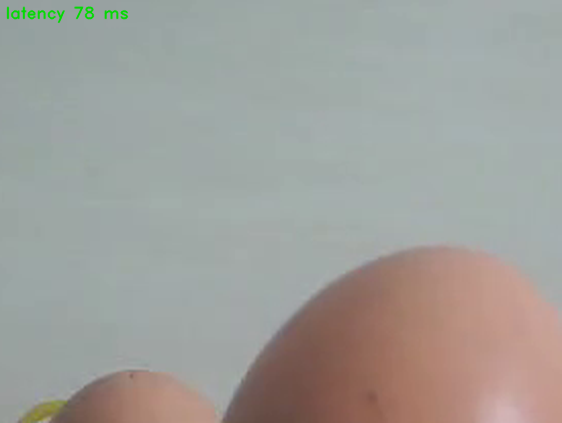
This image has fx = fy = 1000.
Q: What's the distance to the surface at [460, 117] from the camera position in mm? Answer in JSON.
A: {"result_mm": 349}
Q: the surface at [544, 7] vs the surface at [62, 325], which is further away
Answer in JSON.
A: {"result": "surface at [544, 7]"}
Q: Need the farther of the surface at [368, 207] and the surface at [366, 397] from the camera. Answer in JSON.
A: {"result": "surface at [368, 207]"}
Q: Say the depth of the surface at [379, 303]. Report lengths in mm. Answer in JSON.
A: {"result_mm": 107}
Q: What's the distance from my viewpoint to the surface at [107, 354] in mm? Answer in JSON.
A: {"result_mm": 284}
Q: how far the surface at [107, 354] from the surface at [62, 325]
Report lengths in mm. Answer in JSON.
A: {"result_mm": 17}
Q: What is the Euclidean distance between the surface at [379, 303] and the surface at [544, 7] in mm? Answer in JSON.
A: {"result_mm": 315}
